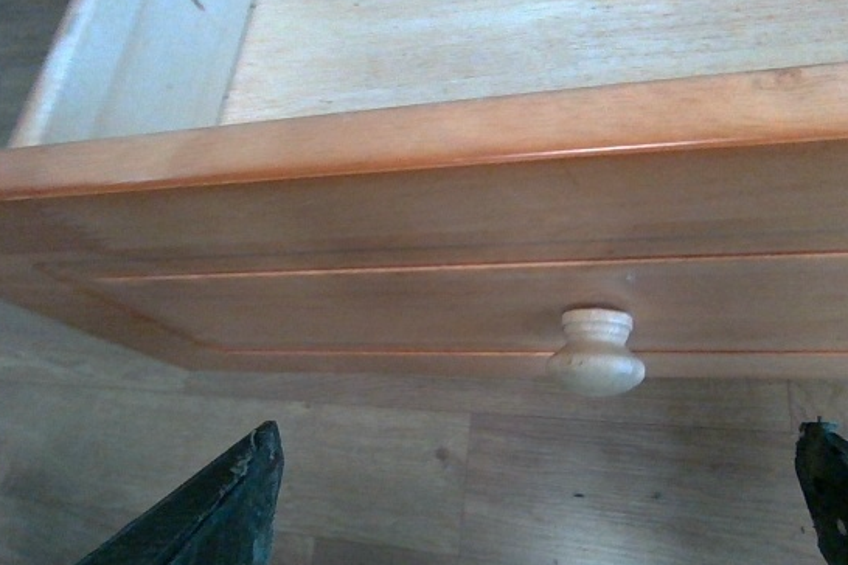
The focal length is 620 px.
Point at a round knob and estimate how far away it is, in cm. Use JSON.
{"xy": [595, 365], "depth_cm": 14.6}
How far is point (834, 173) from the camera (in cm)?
9.4
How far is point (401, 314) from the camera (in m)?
0.174
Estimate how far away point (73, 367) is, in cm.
63.2
